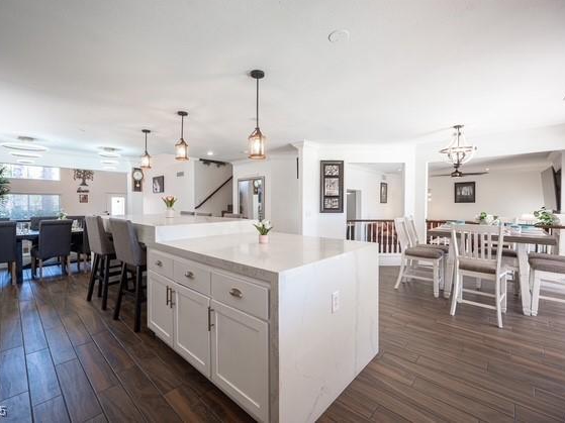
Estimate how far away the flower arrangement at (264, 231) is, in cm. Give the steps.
Edge pixels: (264, 219), (264, 244)
Actual span ≈ 21.0 cm
Span in the image = 244 − 219 = 25 px
Focal length ≈ 260 px
Depth = focal length × actual span / span in the image = 260 × 21.0 / 25 = 218.4 cm
